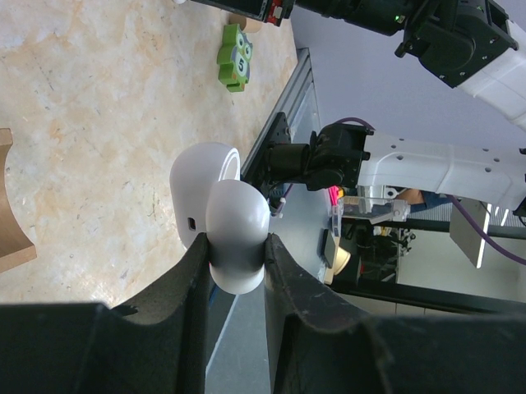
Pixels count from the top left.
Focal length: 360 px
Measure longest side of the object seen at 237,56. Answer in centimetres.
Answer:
7.7
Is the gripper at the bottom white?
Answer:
No, the gripper at the bottom is black.
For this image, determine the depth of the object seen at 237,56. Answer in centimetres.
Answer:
42.8
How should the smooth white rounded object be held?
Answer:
Grip it gently and evenly from both sides so it doesn't slip.
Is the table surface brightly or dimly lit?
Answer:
Fairly brightly lit
